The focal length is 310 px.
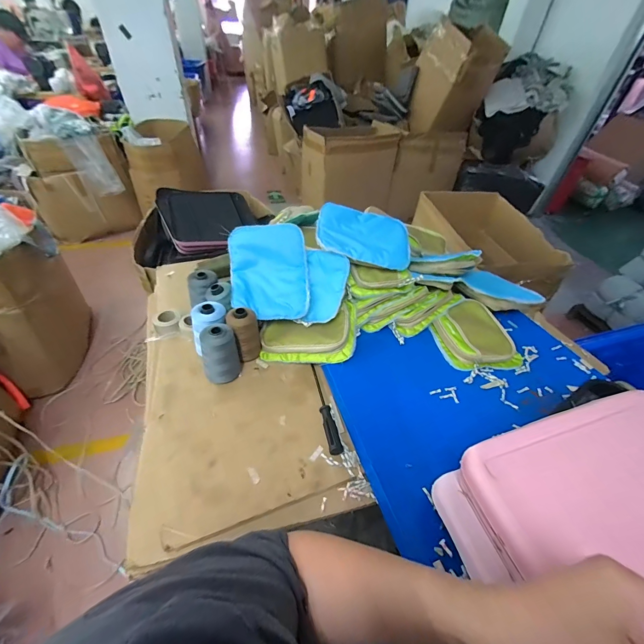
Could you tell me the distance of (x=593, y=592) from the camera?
0.618 ft

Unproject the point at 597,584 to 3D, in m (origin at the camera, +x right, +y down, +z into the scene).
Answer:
(0.169, 0.162, 0.190)

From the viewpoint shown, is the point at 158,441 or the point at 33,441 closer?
the point at 158,441

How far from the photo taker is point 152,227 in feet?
3.538

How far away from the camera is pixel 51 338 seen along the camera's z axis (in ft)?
3.998

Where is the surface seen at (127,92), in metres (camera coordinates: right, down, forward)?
(-1.291, -1.523, 2.050)

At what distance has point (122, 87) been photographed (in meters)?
2.037

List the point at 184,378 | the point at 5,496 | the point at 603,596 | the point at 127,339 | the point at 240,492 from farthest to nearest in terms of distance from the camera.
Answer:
the point at 127,339 → the point at 5,496 → the point at 184,378 → the point at 240,492 → the point at 603,596

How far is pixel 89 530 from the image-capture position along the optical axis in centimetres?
98.2

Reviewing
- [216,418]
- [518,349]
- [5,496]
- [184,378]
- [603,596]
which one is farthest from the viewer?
[5,496]

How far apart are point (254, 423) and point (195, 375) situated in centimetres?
16.5

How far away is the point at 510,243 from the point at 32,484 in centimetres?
204.6

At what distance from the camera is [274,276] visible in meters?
0.693

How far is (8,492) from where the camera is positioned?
0.962 m

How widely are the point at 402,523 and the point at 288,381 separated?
31.2 centimetres

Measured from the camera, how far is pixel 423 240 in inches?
40.94

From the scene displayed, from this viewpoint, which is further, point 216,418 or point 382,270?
point 382,270

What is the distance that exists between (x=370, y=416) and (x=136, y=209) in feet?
7.422

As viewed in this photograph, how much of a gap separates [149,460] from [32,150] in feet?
6.796

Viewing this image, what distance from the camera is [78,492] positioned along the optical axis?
3.448 ft

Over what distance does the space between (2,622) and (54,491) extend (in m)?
0.396

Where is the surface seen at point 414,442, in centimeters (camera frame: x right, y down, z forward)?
(16.0, 20.9, 53.5)

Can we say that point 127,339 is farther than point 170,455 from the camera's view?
Yes
